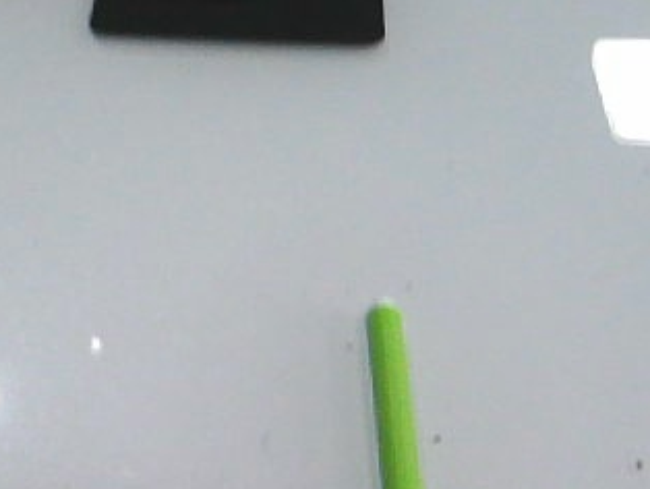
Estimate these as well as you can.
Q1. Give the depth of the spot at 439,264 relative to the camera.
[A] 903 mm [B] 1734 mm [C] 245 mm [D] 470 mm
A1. [D] 470 mm

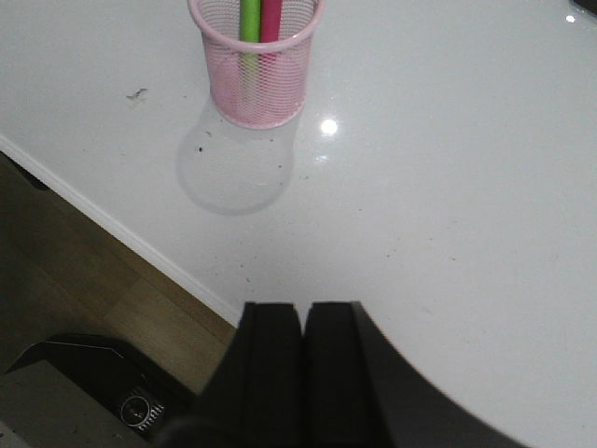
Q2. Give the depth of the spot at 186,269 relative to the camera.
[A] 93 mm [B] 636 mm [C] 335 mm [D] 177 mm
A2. [C] 335 mm

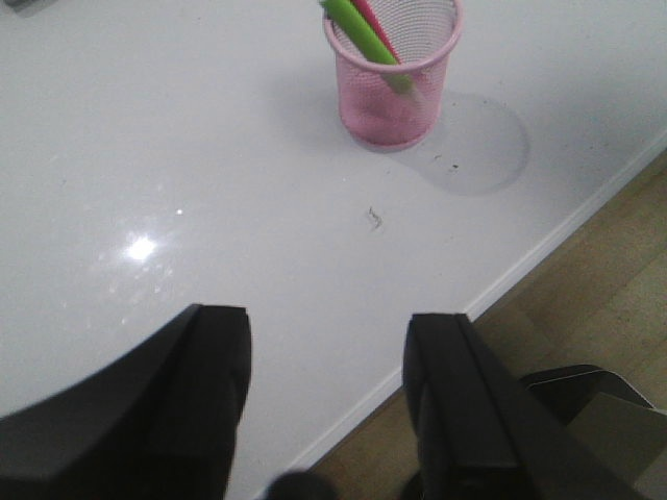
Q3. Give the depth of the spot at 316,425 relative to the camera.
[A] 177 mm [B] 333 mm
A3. [B] 333 mm

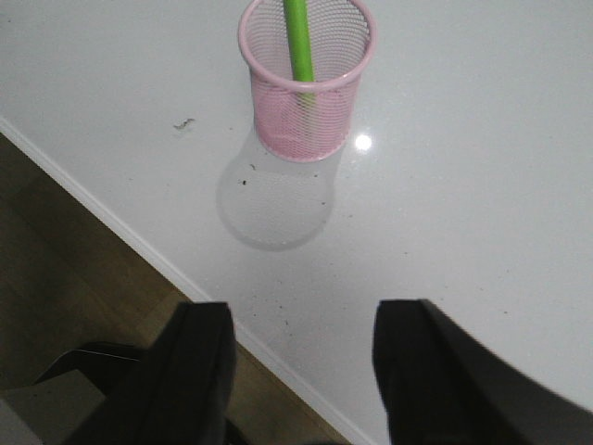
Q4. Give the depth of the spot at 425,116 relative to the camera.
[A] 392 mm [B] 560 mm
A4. [A] 392 mm

